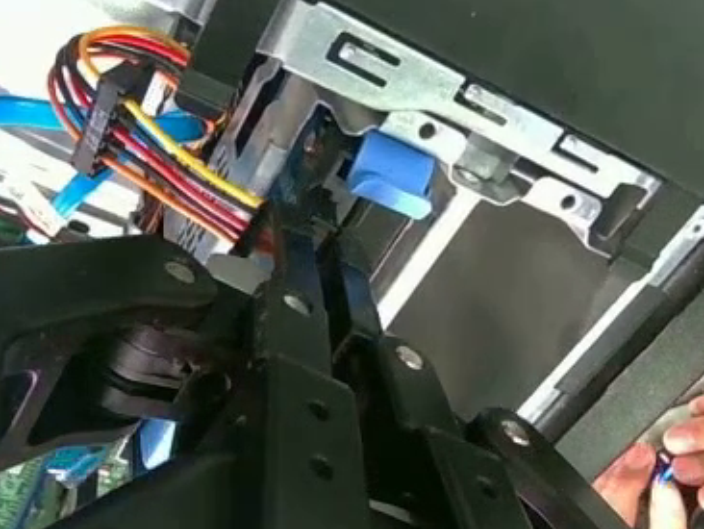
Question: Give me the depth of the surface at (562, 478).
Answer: about 11.5 cm

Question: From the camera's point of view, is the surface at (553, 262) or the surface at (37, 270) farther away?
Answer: the surface at (553, 262)

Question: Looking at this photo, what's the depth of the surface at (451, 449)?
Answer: about 9.9 cm

